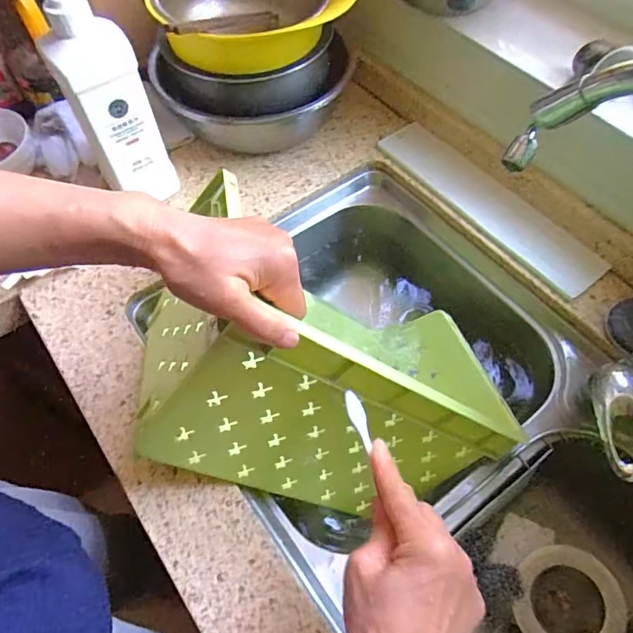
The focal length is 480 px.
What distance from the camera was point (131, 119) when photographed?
55.7 cm

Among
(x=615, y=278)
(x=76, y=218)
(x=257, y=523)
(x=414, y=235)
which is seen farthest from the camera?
(x=414, y=235)

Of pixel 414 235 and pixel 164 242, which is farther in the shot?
pixel 414 235

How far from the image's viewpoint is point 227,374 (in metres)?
0.37

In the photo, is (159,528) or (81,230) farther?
(159,528)

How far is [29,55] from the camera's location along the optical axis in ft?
2.20

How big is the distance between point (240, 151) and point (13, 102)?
360 millimetres

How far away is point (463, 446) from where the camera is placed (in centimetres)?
48.7

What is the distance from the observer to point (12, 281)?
57.5 cm

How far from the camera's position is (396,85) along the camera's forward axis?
72.4 centimetres

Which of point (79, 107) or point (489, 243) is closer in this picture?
point (79, 107)

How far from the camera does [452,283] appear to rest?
0.70 metres

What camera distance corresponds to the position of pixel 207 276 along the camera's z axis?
29.5cm

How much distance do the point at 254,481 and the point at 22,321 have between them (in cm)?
39.3

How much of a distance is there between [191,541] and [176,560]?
0.02 meters

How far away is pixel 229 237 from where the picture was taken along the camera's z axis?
31.3 centimetres

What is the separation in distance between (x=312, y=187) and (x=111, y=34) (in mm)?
296

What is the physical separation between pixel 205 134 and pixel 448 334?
1.382 feet

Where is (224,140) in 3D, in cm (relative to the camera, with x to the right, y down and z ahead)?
(-12.6, -24.1, 66.1)

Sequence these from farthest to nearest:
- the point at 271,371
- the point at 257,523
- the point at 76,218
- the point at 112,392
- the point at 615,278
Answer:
1. the point at 615,278
2. the point at 112,392
3. the point at 257,523
4. the point at 271,371
5. the point at 76,218

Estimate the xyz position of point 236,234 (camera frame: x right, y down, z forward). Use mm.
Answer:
(-52, -54, 316)

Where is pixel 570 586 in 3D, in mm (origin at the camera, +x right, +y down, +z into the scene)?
(292, 311, 557)

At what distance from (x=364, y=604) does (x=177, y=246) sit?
0.24 metres
